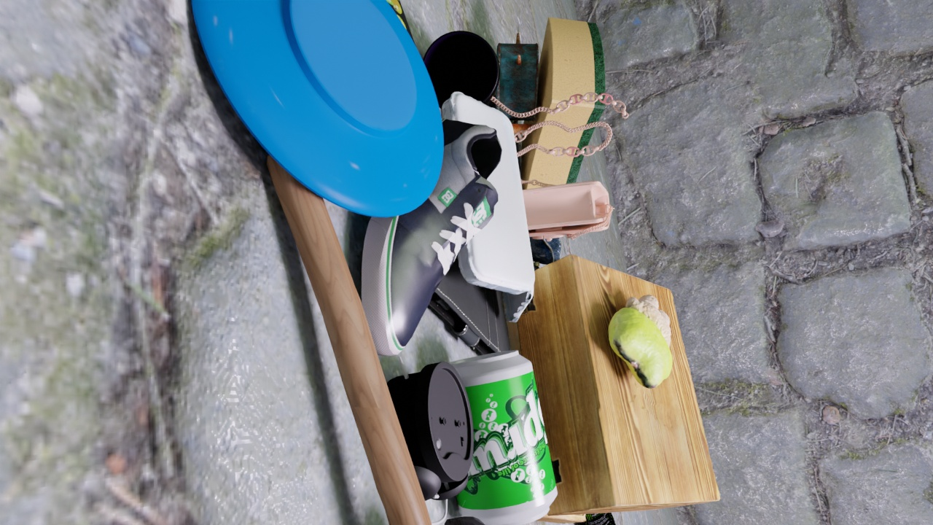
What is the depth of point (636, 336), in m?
0.726
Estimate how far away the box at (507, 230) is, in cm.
70.0
